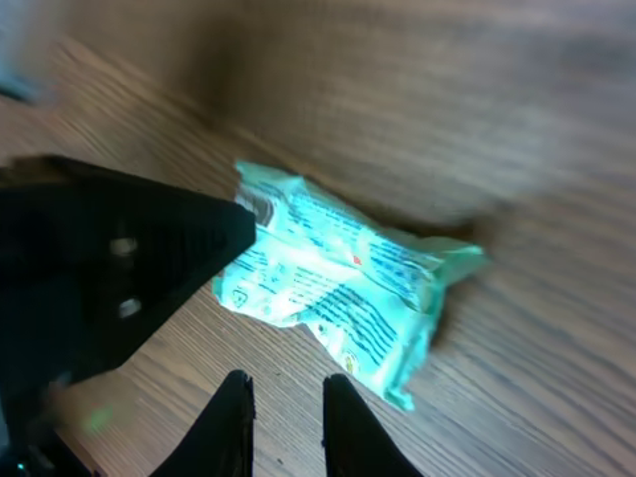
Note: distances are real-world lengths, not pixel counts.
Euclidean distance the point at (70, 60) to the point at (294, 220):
21.0cm
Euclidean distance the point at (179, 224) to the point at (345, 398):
9.9cm
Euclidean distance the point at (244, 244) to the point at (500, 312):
11.0cm
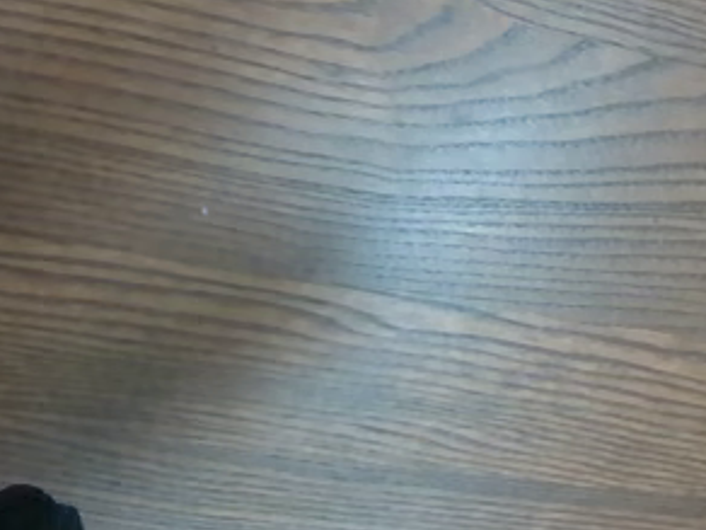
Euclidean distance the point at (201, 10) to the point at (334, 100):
6.0cm
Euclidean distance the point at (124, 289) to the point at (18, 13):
10.9cm
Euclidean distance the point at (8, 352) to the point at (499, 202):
20.1cm
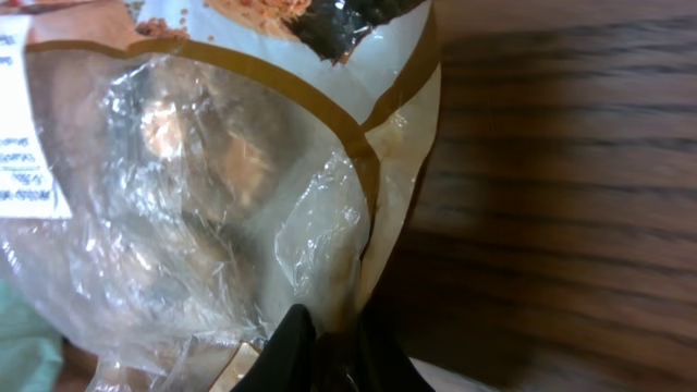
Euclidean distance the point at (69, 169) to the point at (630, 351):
16.8cm
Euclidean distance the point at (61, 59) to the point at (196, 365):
11.1cm
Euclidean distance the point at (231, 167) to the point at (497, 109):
7.0cm
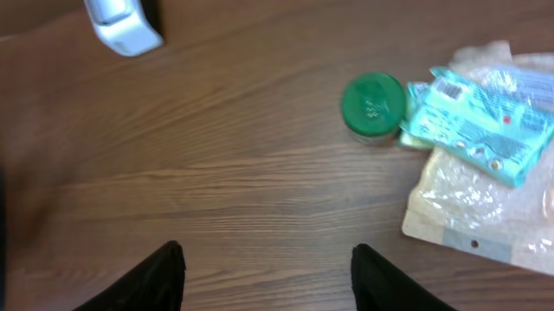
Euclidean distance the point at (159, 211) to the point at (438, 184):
40.4cm
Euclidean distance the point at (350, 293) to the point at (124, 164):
42.3cm
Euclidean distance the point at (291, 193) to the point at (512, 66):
28.0cm
